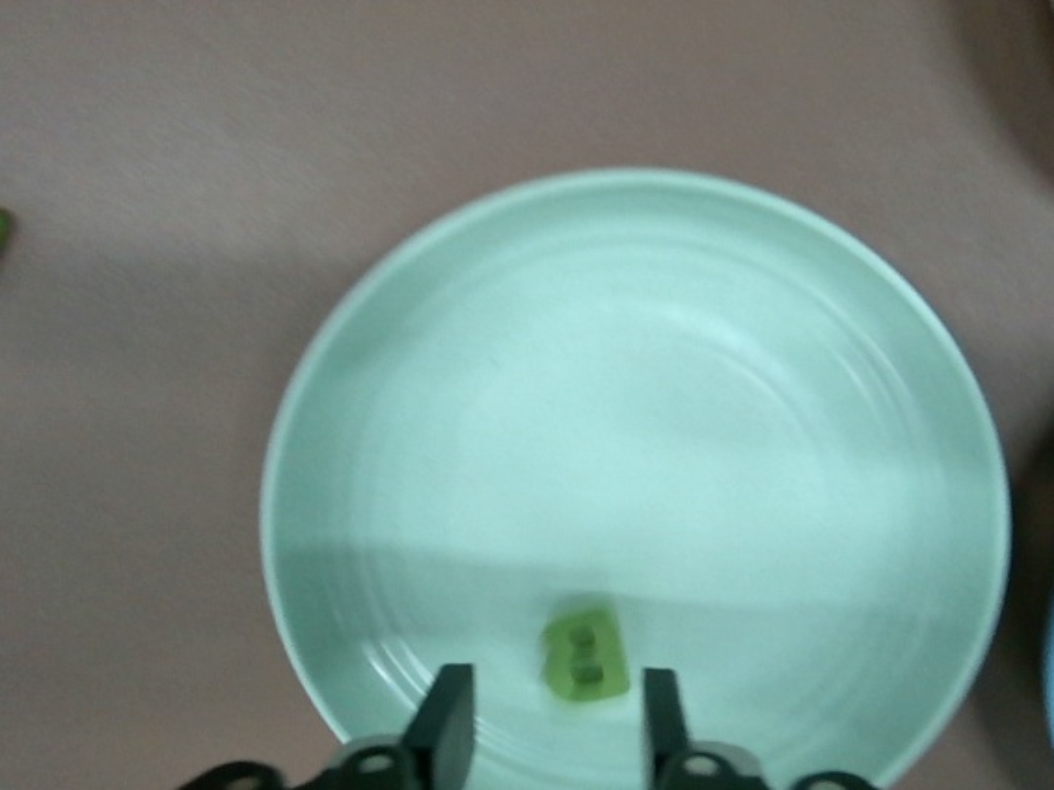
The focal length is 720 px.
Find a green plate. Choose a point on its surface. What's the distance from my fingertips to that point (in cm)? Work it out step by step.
Where the fingertips would meet: pixel (556, 728), depth ≈ 16.4 cm
Green plate: pixel (647, 395), depth ≈ 20.6 cm
Ahead = object depth − fingertip depth = 20.6 − 16.4 = 4.2 cm
Right of the fingertips ≈ 2.3 cm
Down from the fingertips ≈ -7.9 cm
Distance = √(ahead² + right² + down²) = √(4.2² + 2.3² + (-7.9)²) = 9.2 cm
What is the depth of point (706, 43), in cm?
18.8
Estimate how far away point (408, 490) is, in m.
0.213
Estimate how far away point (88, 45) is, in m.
0.191
